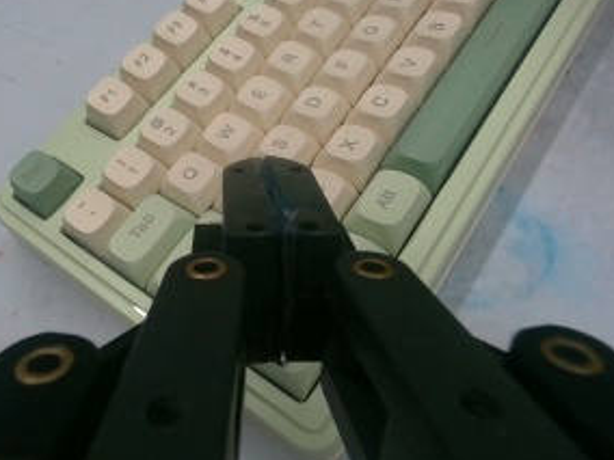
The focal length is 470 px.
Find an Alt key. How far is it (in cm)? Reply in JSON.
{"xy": [388, 199], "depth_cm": 13.2}
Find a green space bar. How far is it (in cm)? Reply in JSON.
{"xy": [472, 89], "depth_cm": 14.5}
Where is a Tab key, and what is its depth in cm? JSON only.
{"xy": [141, 230], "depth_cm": 14.3}
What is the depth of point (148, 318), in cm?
6.8
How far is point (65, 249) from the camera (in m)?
0.151
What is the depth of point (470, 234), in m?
0.142
